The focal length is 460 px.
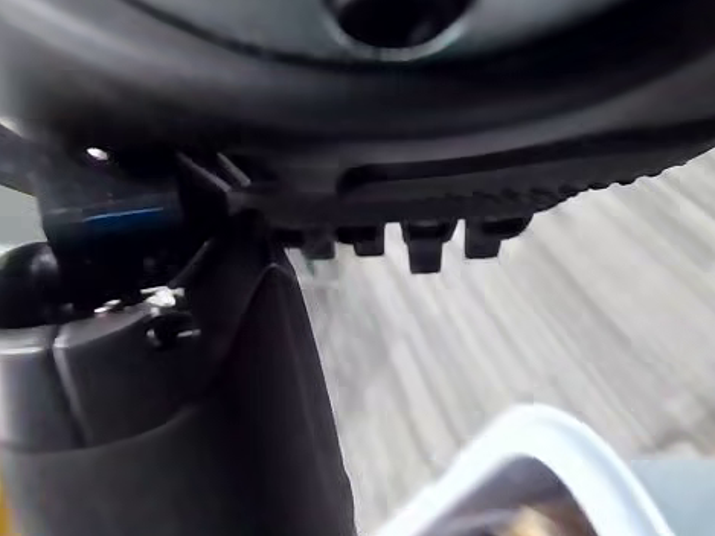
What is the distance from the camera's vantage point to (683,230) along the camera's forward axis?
69.8 cm

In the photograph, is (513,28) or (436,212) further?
(436,212)

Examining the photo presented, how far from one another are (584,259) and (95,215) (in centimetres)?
87.2

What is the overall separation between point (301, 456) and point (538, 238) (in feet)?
2.965

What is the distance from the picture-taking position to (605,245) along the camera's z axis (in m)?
0.790

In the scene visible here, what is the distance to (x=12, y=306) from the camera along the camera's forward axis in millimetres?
55

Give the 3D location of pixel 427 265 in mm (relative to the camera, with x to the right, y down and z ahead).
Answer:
(20, 0, 130)

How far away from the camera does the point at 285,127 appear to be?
2.26 inches

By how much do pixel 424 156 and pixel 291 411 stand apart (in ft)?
0.131

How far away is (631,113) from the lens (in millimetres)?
59

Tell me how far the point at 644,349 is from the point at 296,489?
0.818m

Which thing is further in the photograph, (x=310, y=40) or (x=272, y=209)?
(x=272, y=209)

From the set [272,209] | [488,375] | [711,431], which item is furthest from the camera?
[488,375]

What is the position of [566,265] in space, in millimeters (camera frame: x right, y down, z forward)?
(378, -2, 845)

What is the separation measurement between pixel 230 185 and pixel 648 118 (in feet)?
0.186

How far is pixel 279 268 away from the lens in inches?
2.72

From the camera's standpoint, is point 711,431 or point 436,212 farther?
point 711,431

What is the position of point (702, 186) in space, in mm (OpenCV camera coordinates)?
(498, -117, 685)

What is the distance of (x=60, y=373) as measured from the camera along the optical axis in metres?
0.047

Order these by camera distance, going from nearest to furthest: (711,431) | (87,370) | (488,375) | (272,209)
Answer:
1. (87,370)
2. (272,209)
3. (711,431)
4. (488,375)

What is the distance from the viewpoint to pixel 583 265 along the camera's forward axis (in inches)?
32.20

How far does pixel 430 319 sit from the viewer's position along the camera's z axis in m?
1.121

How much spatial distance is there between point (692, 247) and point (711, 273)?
0.147 ft
